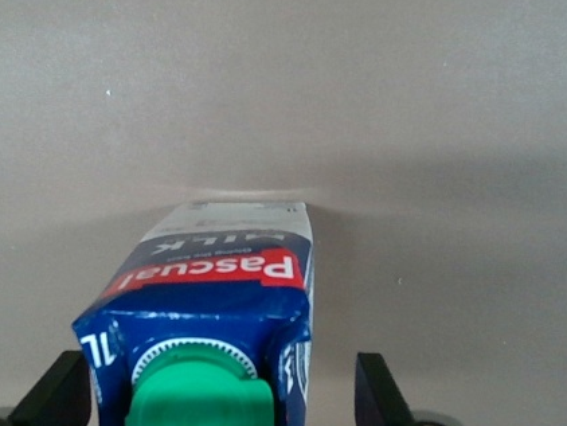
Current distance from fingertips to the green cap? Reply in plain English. Close to 1.6 inches.
